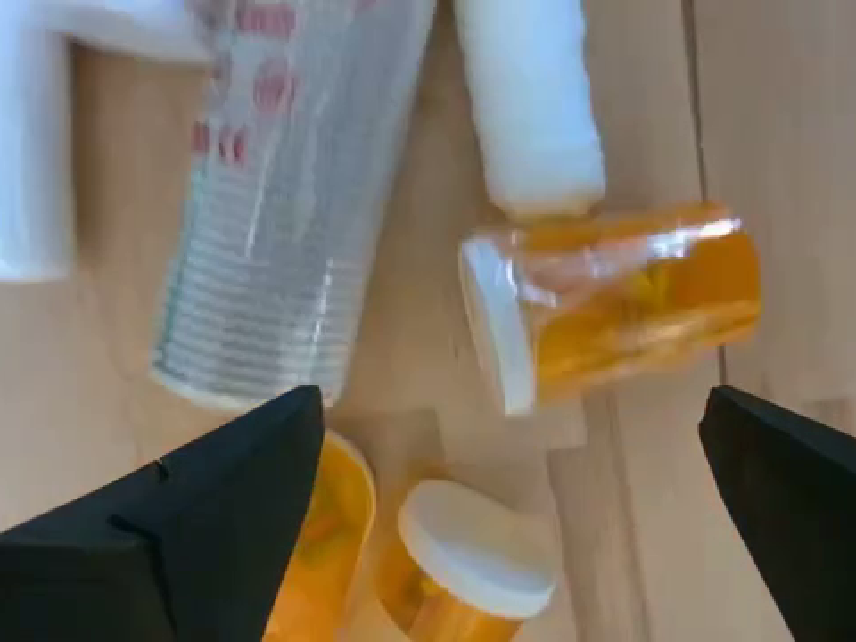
**Question:** Suppose a toss meant for the white tube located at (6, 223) hit the orange vial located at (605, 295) instead. Did it go wide to the right or left of the target, as seen by the camera?
(A) right
(B) left
**Answer:** (A) right

**Question:** Which side of the white tube, right or left from the camera's view, can a gripper come in from sideways with no risk of bumping the orange vial?
(A) right
(B) left
**Answer:** (B) left

**Question:** Suppose the image is mirrored top-to-bottom; is the white tube then positioned higher in it than the white roll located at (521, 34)?
(A) yes
(B) no
**Answer:** (A) yes

